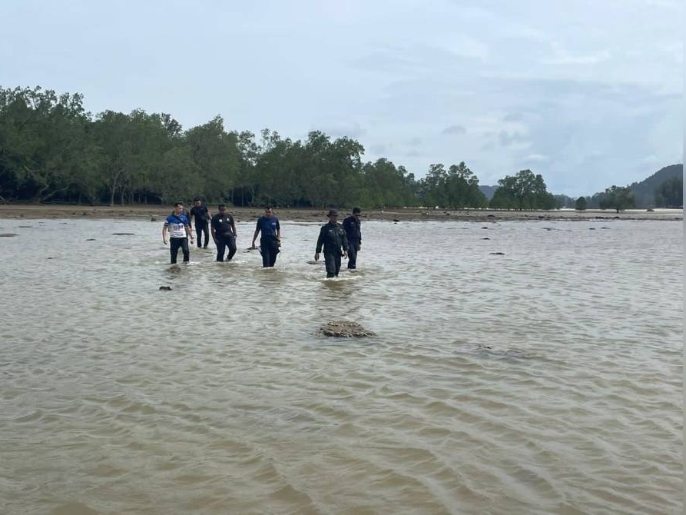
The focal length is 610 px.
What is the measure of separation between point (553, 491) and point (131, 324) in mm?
7743

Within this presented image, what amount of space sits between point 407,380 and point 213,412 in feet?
7.90

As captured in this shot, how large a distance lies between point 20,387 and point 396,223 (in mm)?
65663

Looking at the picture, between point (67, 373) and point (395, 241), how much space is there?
30875mm

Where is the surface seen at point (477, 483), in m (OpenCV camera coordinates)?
(1.02, 1.71, 4.64)

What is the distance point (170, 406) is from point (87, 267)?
14.3 metres

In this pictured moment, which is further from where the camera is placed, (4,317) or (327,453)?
(4,317)

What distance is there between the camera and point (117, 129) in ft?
253

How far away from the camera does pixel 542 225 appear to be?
243 feet

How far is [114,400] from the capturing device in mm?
6364

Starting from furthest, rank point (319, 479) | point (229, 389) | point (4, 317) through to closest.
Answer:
point (4, 317), point (229, 389), point (319, 479)

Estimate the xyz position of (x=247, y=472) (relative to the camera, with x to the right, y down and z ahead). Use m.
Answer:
(-0.74, 1.67, 4.75)

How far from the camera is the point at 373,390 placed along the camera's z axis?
6.90 m

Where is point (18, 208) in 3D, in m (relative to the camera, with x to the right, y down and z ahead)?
(-33.63, -5.04, 62.90)

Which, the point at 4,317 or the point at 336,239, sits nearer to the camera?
the point at 4,317

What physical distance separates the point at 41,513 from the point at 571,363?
21.6 ft

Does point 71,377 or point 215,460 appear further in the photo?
point 71,377

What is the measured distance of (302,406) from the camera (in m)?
6.32

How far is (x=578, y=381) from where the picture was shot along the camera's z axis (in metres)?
7.38

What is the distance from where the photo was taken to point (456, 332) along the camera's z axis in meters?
10.2

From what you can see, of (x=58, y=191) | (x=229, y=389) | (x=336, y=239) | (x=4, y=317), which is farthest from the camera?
(x=58, y=191)

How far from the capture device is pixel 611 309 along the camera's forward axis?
12952 millimetres

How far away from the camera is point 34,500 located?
4234 mm
